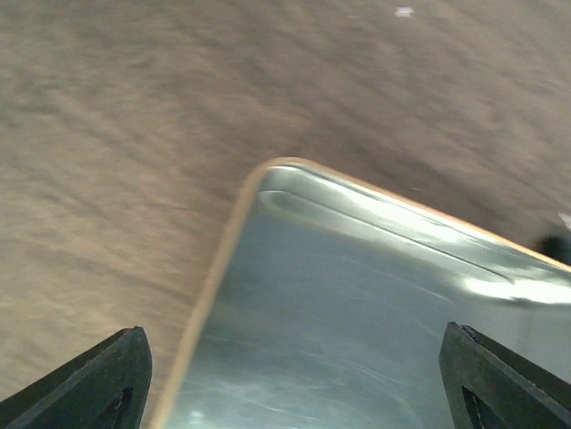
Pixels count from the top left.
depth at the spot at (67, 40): 21 centimetres
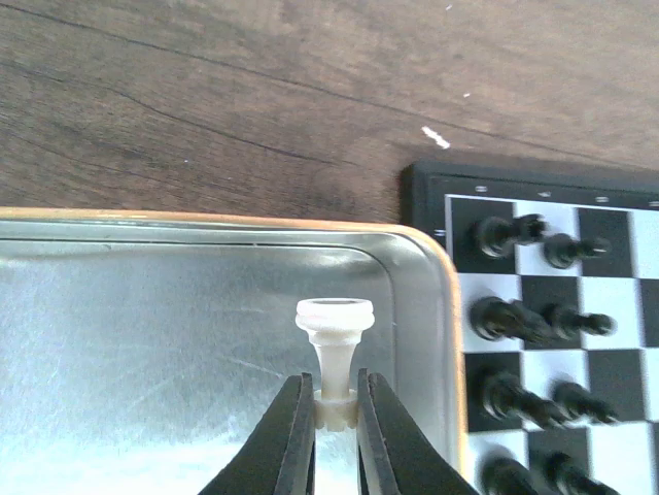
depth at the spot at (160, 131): 16 centimetres
